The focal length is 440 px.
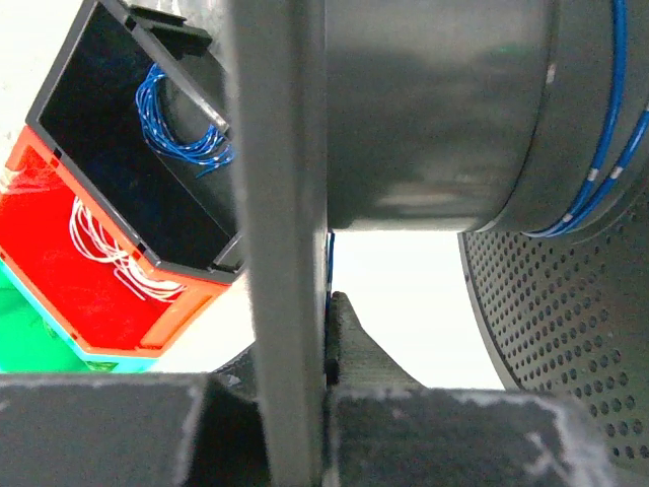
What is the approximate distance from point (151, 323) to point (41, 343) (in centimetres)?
13.8

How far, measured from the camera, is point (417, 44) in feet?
0.296

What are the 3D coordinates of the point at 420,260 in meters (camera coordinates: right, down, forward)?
(0.072, 0.012, 0.322)

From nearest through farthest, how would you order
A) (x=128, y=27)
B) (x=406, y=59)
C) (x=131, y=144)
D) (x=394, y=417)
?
(x=394, y=417)
(x=406, y=59)
(x=128, y=27)
(x=131, y=144)

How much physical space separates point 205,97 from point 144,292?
233 millimetres

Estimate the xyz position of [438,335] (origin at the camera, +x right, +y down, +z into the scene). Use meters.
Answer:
(0.089, 0.071, 0.334)

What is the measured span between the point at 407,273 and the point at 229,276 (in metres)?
0.137

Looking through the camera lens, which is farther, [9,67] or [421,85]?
[9,67]

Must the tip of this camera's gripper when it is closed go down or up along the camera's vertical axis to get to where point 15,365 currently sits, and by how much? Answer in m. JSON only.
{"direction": "down", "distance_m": 0.100}

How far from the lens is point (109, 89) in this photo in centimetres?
33.9

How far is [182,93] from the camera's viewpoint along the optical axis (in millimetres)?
356

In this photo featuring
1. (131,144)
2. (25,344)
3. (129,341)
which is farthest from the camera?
(25,344)

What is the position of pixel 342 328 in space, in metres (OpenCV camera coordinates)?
(0.004, 0.020, 0.105)

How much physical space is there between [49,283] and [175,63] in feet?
0.772

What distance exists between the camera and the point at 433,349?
13.36 inches

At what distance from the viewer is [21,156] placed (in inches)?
13.03

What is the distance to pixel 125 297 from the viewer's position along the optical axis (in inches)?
16.60

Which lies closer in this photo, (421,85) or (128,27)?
(421,85)

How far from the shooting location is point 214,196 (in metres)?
0.371

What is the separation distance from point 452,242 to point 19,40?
16.46 inches

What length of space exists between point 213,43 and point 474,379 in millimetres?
325

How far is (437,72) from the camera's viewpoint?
9.1 centimetres

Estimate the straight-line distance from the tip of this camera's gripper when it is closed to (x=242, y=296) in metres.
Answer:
0.259

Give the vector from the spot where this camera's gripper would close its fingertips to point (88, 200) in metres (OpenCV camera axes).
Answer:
(-0.169, -0.049, 0.171)

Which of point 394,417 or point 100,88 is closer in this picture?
point 394,417

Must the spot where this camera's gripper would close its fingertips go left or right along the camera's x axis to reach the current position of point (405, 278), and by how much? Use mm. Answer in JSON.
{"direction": "right", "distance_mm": 61}

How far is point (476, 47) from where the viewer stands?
90 mm
